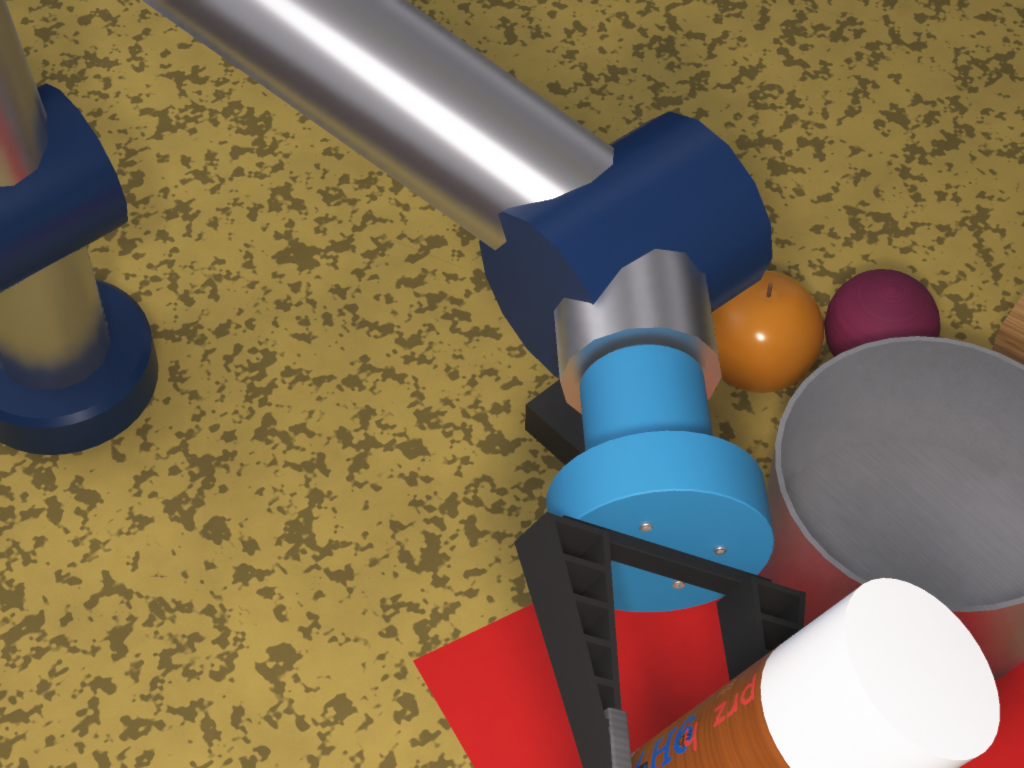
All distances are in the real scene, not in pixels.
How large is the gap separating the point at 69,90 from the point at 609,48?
0.365 metres

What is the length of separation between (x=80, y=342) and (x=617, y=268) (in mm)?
408

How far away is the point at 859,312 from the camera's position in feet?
3.491

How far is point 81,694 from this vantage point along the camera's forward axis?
3.220 feet

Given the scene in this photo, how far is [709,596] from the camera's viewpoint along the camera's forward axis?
72.3cm

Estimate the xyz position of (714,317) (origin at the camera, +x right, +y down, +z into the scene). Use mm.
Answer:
(116, -38, 1069)

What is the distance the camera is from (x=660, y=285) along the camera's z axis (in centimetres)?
73.8

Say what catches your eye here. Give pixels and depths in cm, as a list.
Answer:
- ball [879, 310]: 106.0 cm

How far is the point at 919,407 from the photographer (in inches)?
41.44

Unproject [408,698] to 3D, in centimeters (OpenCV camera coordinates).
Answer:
(-5.5, 16.6, 98.2)

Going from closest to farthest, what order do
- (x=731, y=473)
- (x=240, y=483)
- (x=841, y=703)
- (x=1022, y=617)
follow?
1. (x=841, y=703)
2. (x=731, y=473)
3. (x=1022, y=617)
4. (x=240, y=483)

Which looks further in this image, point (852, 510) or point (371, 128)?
point (852, 510)

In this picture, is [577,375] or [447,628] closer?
[577,375]

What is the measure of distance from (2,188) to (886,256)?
54.4 centimetres

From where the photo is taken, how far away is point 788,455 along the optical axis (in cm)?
102.8

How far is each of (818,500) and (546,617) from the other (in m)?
0.431

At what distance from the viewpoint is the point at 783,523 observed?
0.957m

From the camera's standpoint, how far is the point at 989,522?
1.046 metres
